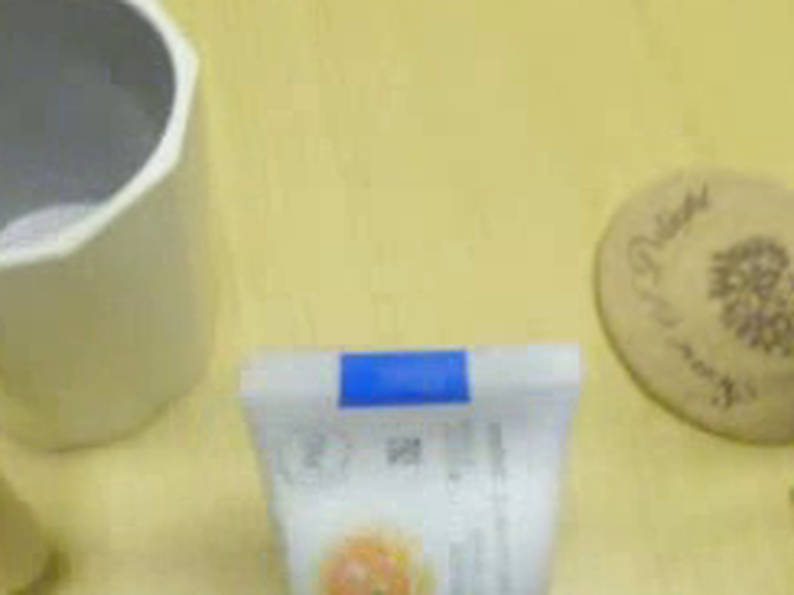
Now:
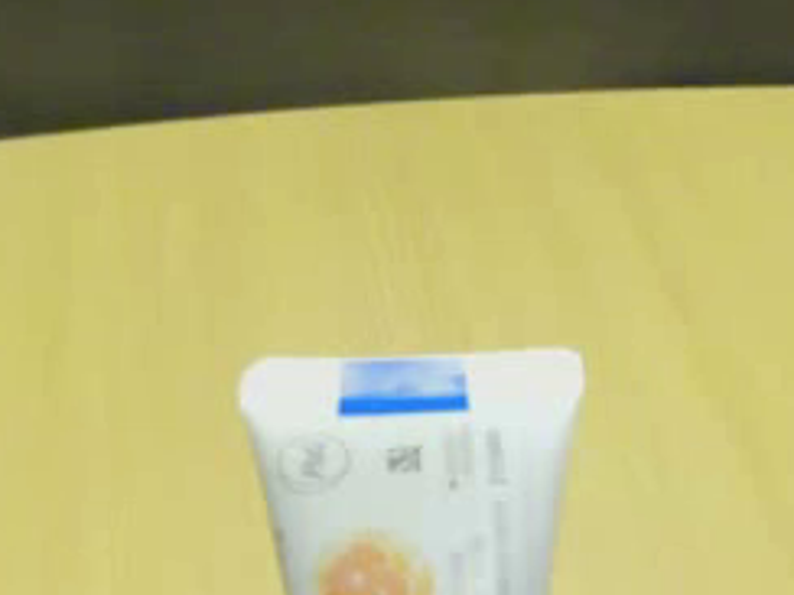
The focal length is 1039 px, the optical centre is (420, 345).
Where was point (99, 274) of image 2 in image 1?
out of view
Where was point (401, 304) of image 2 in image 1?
out of view
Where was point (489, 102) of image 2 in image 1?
out of view
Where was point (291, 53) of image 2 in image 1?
out of view
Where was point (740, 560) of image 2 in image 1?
out of view
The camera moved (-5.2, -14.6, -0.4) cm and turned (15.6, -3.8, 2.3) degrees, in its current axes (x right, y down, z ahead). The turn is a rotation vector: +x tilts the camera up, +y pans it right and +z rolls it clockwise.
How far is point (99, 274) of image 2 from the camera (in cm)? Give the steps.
Match in image 1: out of view, so can't triangulate
Depth: about 50.2 cm
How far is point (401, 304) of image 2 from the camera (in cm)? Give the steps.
Match in image 1: out of view, so can't triangulate
Depth: about 49.3 cm
